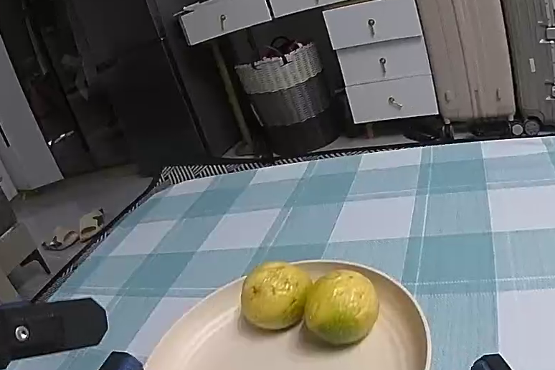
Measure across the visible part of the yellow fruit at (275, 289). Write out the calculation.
Physical size ≈ 4.8 cm
Endpoints: (264, 328), (283, 263)
Size in pixels = √((283 - 264)² + (328 - 263)²) = 68 px
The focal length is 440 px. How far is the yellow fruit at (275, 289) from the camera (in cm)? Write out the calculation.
Distance = focal length × physical size / size in pixels = 440 × 4.8 / 68 = 31.1 cm
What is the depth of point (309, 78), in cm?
171.3
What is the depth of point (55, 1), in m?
1.849
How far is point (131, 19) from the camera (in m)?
1.690
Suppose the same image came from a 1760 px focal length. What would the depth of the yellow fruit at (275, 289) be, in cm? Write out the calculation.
Distance = focal length × physical size / size in pixels = 1760 × 4.8 / 68 = 124.2 cm
